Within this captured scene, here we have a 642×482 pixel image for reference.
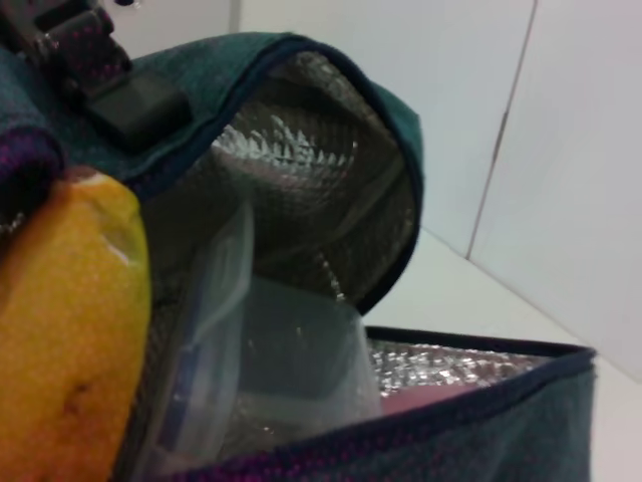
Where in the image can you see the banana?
[61,332]

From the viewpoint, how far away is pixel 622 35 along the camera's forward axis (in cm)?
44.8

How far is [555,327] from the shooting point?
52.8cm

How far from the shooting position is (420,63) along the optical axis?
664mm

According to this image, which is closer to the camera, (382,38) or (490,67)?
(490,67)

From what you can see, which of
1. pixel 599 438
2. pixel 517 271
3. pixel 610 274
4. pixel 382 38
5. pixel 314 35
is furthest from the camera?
pixel 314 35

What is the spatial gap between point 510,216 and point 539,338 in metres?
0.121

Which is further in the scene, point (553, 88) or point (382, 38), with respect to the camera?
point (382, 38)

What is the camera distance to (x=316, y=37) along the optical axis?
0.885m

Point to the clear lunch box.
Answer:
[261,382]

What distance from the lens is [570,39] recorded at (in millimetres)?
489

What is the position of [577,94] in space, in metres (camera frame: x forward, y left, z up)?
(0.488, -0.199, 0.119)

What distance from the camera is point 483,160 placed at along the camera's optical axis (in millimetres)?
590

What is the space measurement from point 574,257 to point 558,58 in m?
0.163

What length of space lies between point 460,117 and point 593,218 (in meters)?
0.183

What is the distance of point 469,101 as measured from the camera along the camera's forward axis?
0.599 meters

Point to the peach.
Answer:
(421,397)

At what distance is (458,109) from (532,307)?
209mm

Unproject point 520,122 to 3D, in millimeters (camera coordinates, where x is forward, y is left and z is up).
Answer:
(543, -171, 109)

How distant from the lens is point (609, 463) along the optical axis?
37.3 cm
